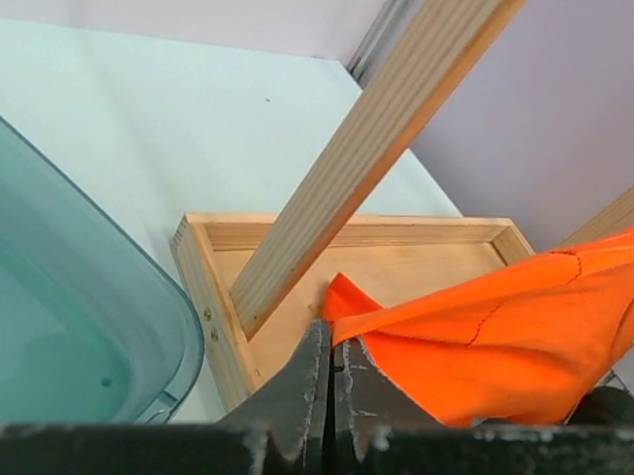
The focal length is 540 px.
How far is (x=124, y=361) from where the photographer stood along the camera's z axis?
466 mm

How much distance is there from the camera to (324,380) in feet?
0.333

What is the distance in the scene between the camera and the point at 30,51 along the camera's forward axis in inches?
26.33

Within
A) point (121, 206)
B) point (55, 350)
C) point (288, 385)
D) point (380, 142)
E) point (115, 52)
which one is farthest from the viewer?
point (115, 52)

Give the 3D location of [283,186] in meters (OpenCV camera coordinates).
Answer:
(-0.045, -0.069, 0.738)

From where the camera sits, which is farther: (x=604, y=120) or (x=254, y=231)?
(x=604, y=120)

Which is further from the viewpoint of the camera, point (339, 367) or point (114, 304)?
point (114, 304)

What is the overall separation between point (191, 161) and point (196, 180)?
32 millimetres

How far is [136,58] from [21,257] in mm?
384

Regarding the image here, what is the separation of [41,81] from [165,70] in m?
0.180

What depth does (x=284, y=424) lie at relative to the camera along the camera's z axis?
0.079 m

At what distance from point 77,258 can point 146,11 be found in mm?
452

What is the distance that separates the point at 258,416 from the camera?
0.083 metres

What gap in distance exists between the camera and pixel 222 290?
19.85 inches

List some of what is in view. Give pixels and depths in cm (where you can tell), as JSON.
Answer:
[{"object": "post", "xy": [401, 117], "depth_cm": 32.7}, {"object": "cloth", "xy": [538, 335]}]

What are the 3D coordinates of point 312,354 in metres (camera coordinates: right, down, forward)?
(-0.001, 0.026, 0.116)

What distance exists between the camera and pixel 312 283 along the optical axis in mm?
635

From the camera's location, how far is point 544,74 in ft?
2.759
